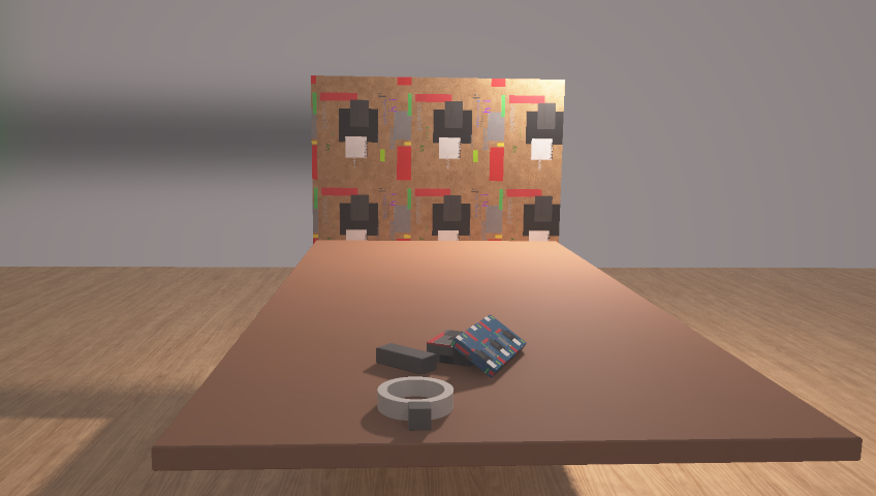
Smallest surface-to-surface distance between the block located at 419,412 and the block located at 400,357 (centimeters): 18
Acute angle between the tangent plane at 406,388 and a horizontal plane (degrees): 90
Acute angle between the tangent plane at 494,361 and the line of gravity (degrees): 57
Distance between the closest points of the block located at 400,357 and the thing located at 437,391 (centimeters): 8
